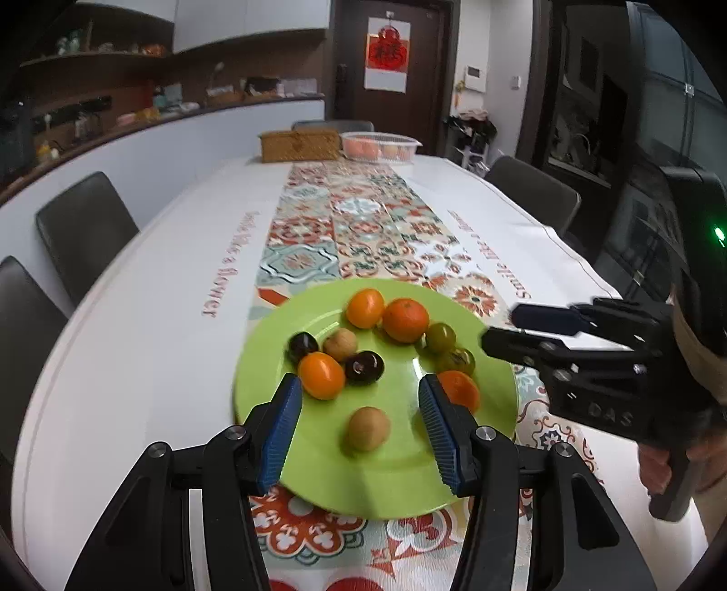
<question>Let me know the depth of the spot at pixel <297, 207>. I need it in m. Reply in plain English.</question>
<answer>From the lens, the spot at pixel <297, 207> is about 0.477 m away.</answer>
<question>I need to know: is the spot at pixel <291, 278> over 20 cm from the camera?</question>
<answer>Yep</answer>
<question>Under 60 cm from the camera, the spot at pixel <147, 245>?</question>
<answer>Yep</answer>
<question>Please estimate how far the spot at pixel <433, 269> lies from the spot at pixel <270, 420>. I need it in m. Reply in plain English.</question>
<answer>Straight-line distance, the spot at pixel <433, 269> to the spot at pixel <270, 420>: 0.298 m.</answer>
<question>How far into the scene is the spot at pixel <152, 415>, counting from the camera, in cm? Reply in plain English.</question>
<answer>From where the picture was taken, the spot at pixel <152, 415> is about 17.2 cm away.</answer>
